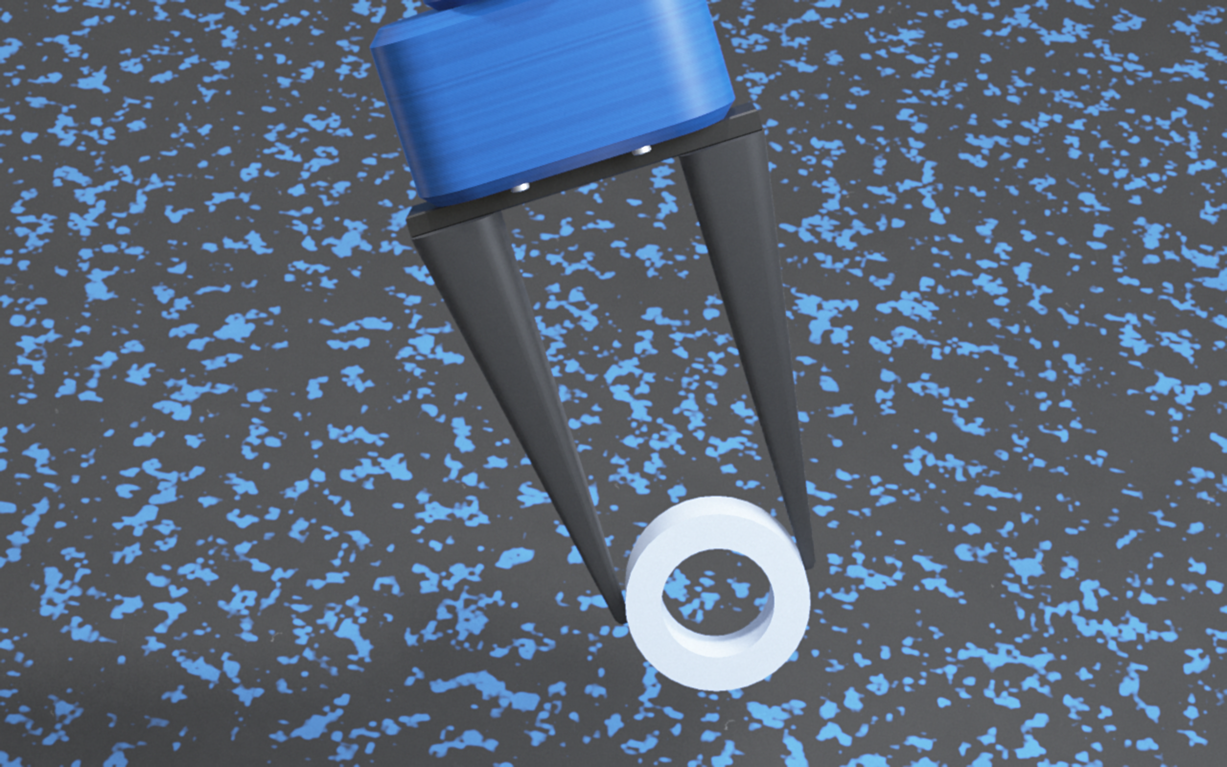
**Question:** Between the spot at (408, 144) and the spot at (1006, 155), which is further from where the shot was taken?
**Answer:** The spot at (1006, 155).

**Question:** Between the spot at (660, 176) and the spot at (706, 560), which is further from where the shot was taken?
**Answer:** The spot at (660, 176).

**Question:** what depth is the spot at (511, 117) at
**Answer:** 644 millimetres.

**Question:** What's the straight distance from the spot at (682, 536) over to the spot at (408, 144)?
**Answer:** 133 millimetres.

**Question:** Need depth of the spot at (628, 64) from the camera.
**Answer:** 642 millimetres.

**Question:** Range to the spot at (682, 536)?
**Answer:** 682 millimetres.

**Question:** How far apart are the spot at (1006, 155) and the spot at (706, 560) in real space, point to point?
**Answer:** 359 millimetres.

